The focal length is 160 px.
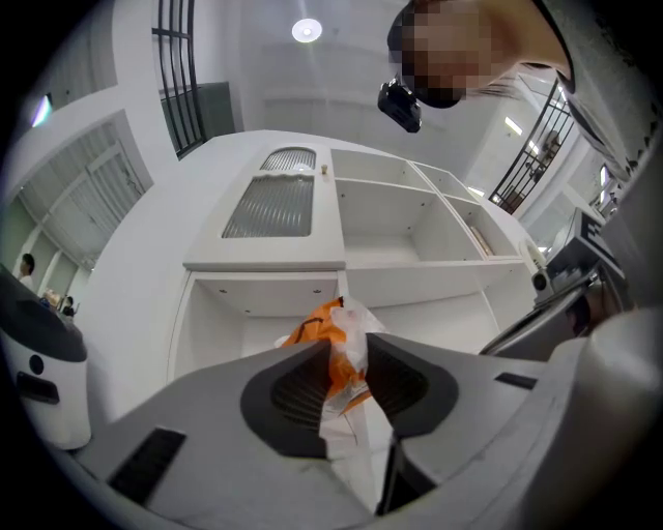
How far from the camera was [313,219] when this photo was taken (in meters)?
0.301

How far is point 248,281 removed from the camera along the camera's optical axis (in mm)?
237

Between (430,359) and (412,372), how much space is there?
0.011m

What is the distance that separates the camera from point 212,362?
22.6 centimetres

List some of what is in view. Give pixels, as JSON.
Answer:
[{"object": "pack", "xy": [337, 348]}]

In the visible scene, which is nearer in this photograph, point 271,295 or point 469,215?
point 271,295

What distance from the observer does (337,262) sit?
0.829ft

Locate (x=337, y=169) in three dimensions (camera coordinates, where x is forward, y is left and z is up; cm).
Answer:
(66.5, -0.2, 43.9)

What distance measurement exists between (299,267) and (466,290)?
578 mm

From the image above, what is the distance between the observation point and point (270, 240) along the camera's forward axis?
262 mm

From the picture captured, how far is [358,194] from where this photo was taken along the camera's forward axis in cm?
47.9

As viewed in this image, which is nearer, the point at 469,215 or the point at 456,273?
the point at 456,273

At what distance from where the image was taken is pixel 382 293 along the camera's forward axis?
37.2 cm

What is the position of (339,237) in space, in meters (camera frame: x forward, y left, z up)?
(0.283, -0.005, 0.047)

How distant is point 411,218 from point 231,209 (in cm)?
60.4

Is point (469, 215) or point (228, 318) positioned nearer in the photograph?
point (228, 318)

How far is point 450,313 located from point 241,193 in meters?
0.760

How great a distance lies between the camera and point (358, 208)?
20.65 inches
